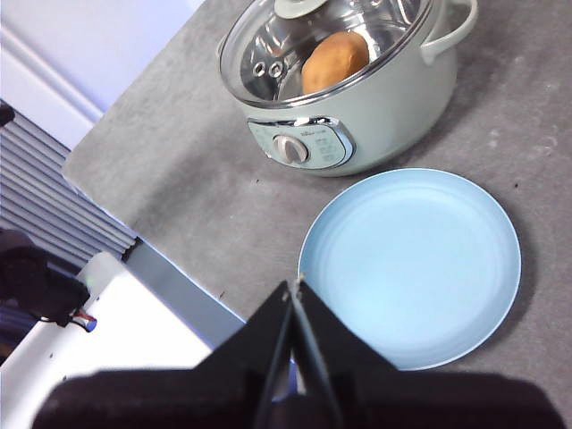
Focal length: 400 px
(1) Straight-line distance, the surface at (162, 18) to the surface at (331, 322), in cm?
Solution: around 162.6 centimetres
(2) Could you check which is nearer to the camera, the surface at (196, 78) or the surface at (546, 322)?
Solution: the surface at (546, 322)
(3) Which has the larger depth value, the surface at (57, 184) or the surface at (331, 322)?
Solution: the surface at (57, 184)
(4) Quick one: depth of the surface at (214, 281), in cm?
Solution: around 48.6 centimetres
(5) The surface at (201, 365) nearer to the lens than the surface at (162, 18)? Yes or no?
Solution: yes
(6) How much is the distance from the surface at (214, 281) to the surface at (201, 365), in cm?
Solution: around 41.7 centimetres
